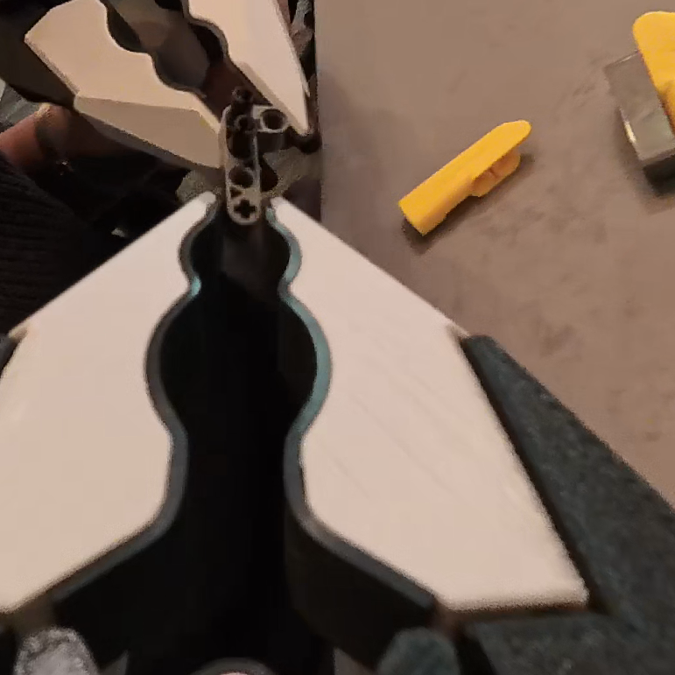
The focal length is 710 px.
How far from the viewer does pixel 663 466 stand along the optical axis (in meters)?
0.141

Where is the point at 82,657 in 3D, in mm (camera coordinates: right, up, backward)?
(-22, -26, -59)

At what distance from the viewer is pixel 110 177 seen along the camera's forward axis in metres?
0.295

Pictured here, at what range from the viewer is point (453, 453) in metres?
0.083

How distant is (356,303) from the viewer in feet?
0.340

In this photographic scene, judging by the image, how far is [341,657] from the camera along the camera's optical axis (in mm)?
160

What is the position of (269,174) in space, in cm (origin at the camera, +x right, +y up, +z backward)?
(-1.7, 3.8, -15.5)

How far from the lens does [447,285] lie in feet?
0.611

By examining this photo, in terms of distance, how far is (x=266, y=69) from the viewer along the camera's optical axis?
167 mm

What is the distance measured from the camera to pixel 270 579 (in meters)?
0.232

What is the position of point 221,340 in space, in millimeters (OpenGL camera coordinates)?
(-43, 1, -245)

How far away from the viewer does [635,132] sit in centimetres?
16.2
